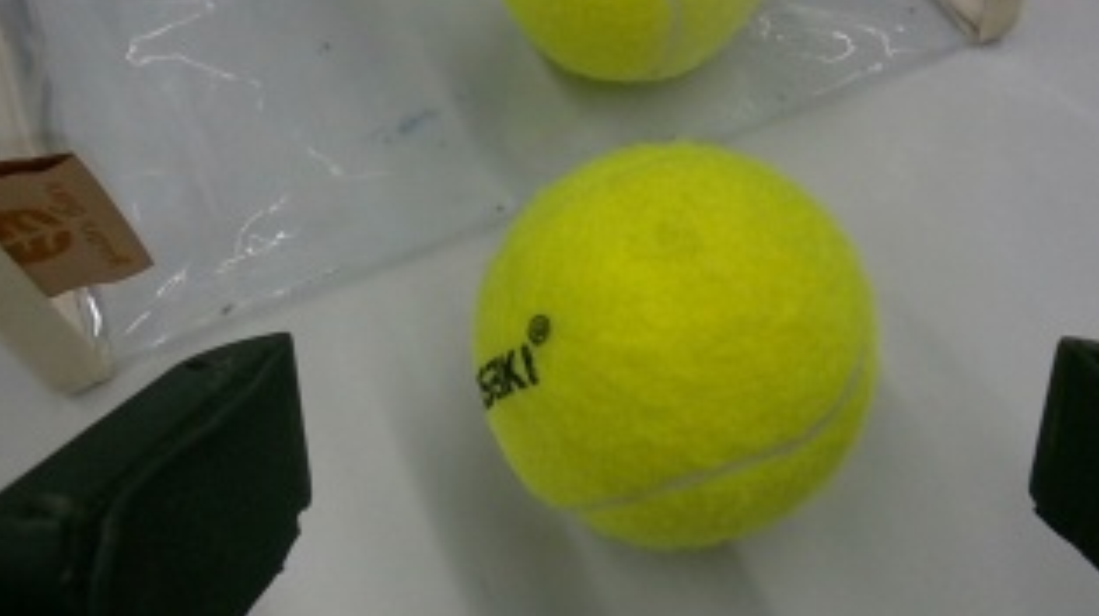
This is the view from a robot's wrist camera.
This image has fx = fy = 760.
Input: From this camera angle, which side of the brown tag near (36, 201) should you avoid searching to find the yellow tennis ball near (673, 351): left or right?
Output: left
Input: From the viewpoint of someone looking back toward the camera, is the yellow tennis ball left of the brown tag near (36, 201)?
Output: yes
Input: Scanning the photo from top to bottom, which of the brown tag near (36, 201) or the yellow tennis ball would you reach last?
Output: the yellow tennis ball
